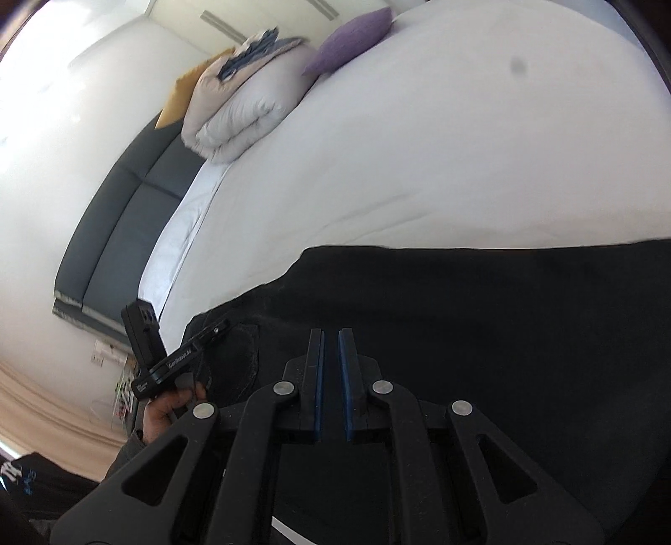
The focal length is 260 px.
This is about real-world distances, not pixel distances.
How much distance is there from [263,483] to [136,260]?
6.184ft

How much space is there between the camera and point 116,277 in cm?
128.7

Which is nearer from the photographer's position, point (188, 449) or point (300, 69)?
point (188, 449)

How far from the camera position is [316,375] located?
9.2 cm

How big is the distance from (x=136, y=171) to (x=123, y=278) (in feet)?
2.567

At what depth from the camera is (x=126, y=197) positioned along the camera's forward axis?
4.377ft

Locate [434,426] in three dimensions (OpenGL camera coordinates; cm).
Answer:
(3.1, -4.6, -6.8)

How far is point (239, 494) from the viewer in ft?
0.132

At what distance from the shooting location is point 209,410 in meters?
0.068

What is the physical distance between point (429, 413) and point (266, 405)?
0.052 metres

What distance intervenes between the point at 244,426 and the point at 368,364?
0.055 meters

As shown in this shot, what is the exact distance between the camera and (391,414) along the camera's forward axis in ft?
0.228

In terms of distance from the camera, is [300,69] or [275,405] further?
[300,69]

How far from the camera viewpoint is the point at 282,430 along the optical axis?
7.0 centimetres

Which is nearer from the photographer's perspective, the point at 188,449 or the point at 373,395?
the point at 188,449

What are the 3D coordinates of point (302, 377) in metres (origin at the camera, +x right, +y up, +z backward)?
(-0.012, -0.036, -0.093)

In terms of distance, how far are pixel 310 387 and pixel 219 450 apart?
0.039 metres

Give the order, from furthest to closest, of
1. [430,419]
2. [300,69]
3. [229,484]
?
1. [300,69]
2. [430,419]
3. [229,484]

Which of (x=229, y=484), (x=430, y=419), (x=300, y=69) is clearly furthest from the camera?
(x=300, y=69)

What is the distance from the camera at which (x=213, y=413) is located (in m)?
0.067

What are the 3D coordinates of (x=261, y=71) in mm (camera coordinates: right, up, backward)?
(-237, 663, -607)

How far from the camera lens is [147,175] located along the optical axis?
1412mm
